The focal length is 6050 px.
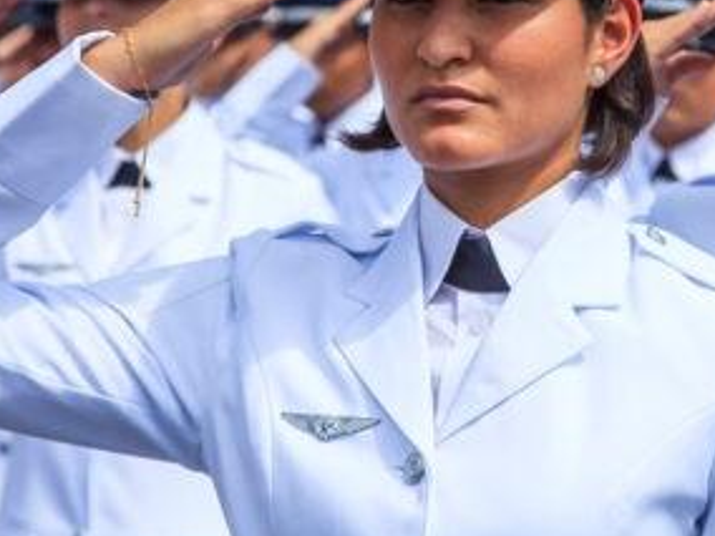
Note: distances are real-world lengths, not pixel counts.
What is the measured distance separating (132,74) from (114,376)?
351mm

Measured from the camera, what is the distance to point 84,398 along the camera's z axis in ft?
21.5

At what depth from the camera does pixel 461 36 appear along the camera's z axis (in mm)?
6364

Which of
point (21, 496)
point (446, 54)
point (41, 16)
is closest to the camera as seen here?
point (446, 54)

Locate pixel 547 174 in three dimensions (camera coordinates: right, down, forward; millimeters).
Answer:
(211, -103, 6719)

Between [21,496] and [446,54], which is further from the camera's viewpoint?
[21,496]

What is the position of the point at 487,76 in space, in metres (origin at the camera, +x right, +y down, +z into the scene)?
(0.14, -0.20, 6.39)

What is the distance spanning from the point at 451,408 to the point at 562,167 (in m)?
0.49

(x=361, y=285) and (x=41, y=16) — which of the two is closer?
(x=361, y=285)

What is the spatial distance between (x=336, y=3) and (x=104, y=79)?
43.2 feet

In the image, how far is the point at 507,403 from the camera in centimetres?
635

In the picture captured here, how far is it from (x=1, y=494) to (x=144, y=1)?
129cm

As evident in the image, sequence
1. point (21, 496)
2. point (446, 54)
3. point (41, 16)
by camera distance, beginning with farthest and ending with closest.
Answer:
point (41, 16) > point (21, 496) > point (446, 54)

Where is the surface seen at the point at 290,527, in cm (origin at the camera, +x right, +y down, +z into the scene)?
(-7, 27, 636)

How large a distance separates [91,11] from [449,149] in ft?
20.8

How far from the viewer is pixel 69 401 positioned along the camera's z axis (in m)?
6.55

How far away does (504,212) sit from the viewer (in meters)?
6.66

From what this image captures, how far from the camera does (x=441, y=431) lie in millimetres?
6342

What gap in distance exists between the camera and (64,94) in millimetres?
6349

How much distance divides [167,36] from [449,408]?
1.63 ft

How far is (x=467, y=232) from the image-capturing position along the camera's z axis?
6606mm

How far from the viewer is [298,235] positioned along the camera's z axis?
6.87 meters
